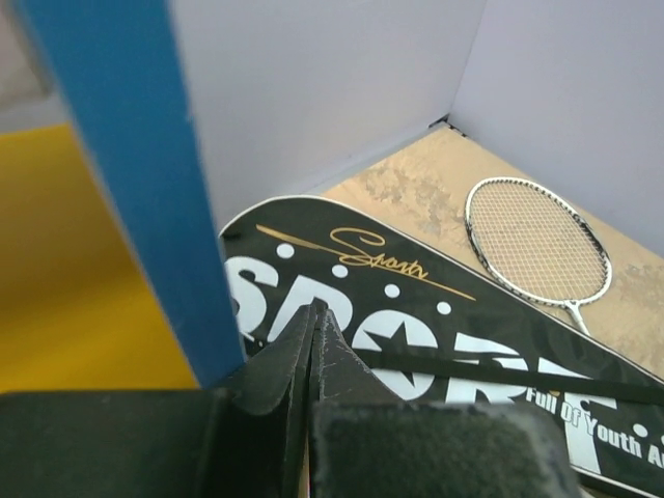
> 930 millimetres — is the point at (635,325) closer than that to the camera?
Yes.
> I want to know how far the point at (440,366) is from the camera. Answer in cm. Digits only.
41.3
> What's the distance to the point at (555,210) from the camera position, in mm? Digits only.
631
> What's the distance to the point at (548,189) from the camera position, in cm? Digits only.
65.3
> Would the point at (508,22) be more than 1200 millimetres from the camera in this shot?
No.
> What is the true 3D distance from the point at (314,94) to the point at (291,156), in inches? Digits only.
3.4
